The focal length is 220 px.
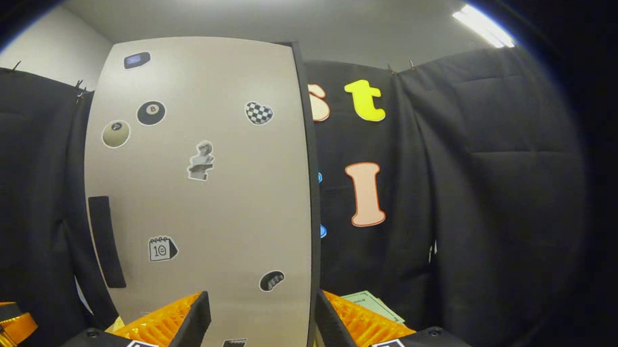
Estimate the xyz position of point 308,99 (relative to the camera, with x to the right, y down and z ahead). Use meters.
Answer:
(0.005, -0.151, 0.373)

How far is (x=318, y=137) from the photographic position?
91.0cm

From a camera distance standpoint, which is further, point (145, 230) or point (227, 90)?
point (227, 90)

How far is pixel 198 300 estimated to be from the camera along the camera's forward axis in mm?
104

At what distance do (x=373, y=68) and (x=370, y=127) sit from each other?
0.462 m

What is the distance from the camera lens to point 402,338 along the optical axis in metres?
0.063

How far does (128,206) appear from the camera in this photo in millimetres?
194

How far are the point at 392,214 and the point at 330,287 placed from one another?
1.492 ft

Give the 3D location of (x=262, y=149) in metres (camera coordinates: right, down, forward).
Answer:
(-0.068, -0.043, 0.320)

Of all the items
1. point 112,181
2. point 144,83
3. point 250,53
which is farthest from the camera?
point 250,53

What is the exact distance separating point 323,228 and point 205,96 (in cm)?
69.2

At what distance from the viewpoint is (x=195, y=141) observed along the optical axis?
0.265 metres

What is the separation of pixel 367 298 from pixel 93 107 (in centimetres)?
94.1

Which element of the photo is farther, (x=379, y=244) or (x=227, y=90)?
(x=379, y=244)

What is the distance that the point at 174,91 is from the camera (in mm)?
248

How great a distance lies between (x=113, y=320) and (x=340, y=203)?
3.864 feet

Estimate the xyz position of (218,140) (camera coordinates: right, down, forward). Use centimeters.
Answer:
(-12.5, -5.7, 28.5)

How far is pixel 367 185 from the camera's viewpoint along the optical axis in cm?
91.7

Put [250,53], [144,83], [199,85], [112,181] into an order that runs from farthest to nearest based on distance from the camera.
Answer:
1. [250,53]
2. [199,85]
3. [144,83]
4. [112,181]

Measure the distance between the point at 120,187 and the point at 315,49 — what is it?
3.966 ft

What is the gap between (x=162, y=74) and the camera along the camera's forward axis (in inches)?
9.25

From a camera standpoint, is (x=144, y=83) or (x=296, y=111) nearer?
(x=144, y=83)

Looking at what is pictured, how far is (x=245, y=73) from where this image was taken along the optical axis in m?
0.320
